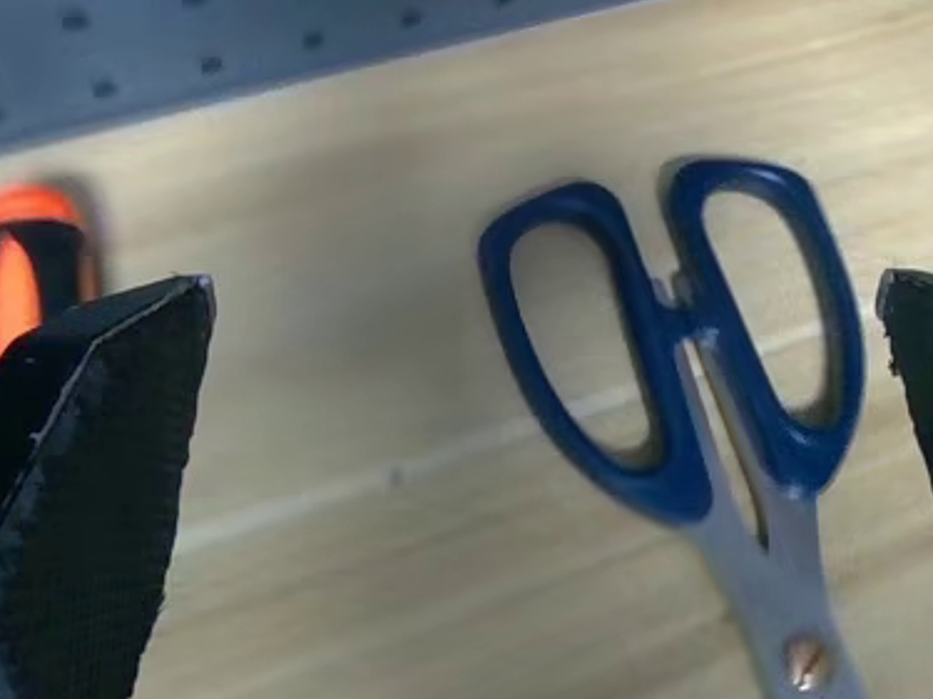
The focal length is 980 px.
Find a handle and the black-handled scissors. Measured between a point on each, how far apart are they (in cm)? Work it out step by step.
Handle: at (668, 483), depth ~ 19.9 cm
Black-handled scissors: at (767, 565), depth ~ 19.4 cm
Offset across the image ~ 2.4 cm
Depth offset = 19.9 - 19.4 = 0.5 cm
Distance = sqrt(offset across the image**2 + depth offset**2) = sqrt(2.4**2 + 0.5**2) = 2.5 cm
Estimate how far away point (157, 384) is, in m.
0.088
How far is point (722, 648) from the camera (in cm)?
19.0
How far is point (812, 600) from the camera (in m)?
0.192
